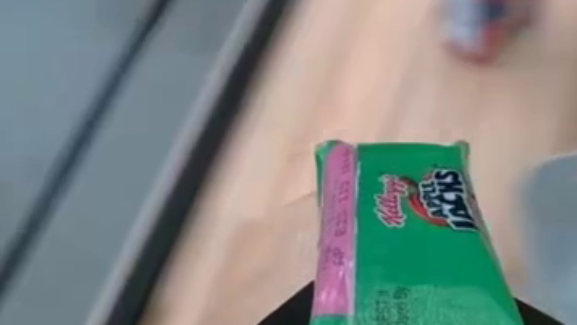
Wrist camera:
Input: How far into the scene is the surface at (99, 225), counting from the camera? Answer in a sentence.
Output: From the viewpoint of this photo, the surface at (99, 225) is 151.0 centimetres away.
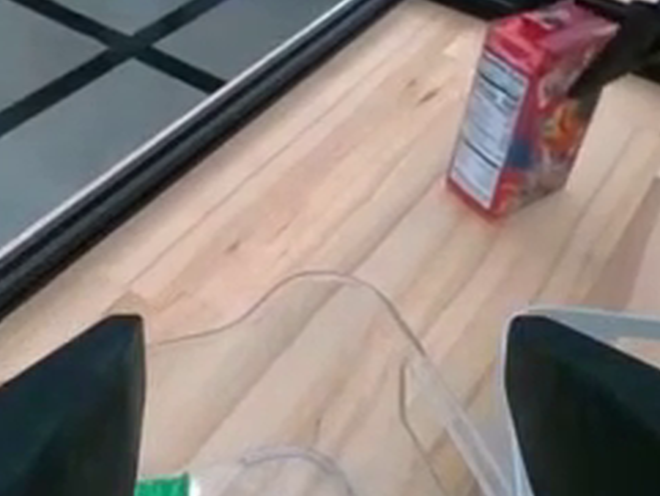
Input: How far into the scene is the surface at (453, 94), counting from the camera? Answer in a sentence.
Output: From the viewpoint of this photo, the surface at (453, 94) is 66.7 centimetres away.
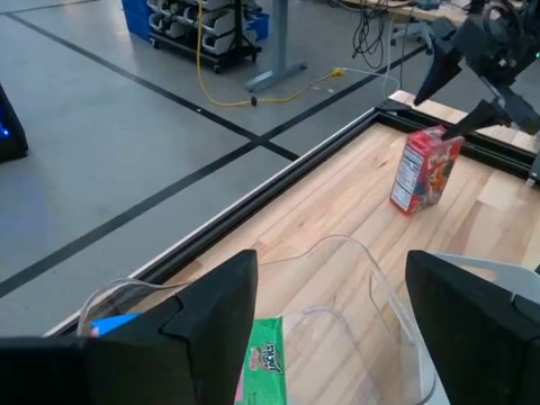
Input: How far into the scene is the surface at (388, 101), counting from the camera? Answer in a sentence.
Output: From the viewpoint of this photo, the surface at (388, 101) is 78.4 centimetres away.
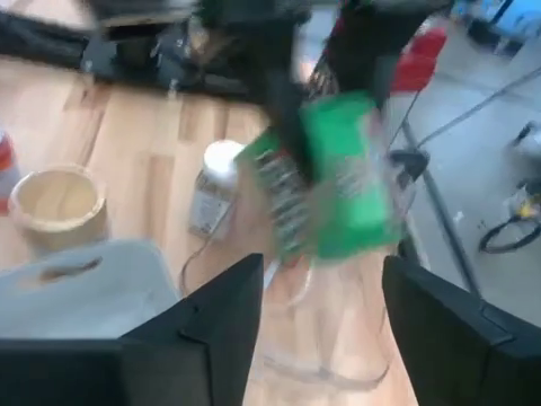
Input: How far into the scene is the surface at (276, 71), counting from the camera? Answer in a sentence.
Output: From the viewpoint of this photo, the surface at (276, 71) is 15.2 centimetres away.
